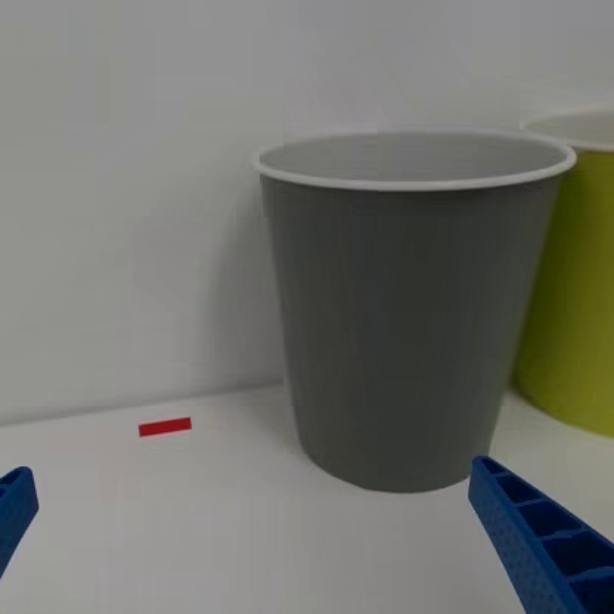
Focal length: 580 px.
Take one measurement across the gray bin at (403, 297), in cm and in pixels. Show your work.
True size ≈ 28.6 cm
Edge pixels: (415, 132), (415, 490)
Apparent size = 490 - 132 = 358 px
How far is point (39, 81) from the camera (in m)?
0.418
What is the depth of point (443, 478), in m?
0.416
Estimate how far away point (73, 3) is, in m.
0.406
